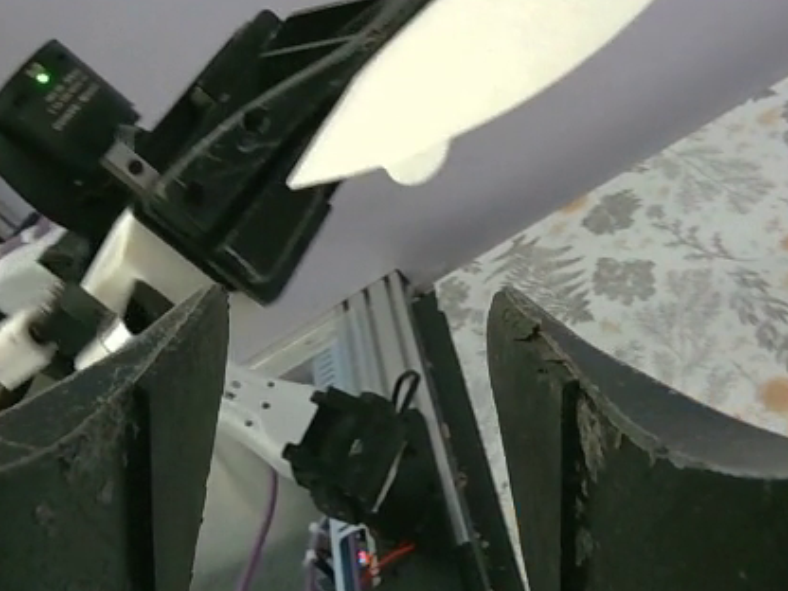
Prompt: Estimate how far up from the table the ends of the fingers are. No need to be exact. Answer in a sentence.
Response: To bring its tips level with the table, the hand must descend 43 centimetres.

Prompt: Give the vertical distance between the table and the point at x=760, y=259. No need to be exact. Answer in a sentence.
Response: Measured up from the table, the point at x=760, y=259 is at 0 centimetres.

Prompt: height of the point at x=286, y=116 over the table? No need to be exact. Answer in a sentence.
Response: Relative to the table, the height of the point at x=286, y=116 is 43 centimetres.

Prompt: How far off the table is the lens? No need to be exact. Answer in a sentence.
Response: The lens's height over the table is 52 centimetres.

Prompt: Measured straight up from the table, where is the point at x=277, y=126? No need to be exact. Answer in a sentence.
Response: Measured up from the table, the point at x=277, y=126 is at 43 centimetres.

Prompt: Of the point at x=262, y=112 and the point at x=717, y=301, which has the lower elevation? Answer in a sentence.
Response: Of the point at x=262, y=112 and the point at x=717, y=301, the point at x=717, y=301 is lower.

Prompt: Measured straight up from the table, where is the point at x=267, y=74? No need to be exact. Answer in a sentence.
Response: The point at x=267, y=74 is 43 centimetres above the table.

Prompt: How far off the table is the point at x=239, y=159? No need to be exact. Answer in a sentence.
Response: The point at x=239, y=159 is 43 centimetres above the table.

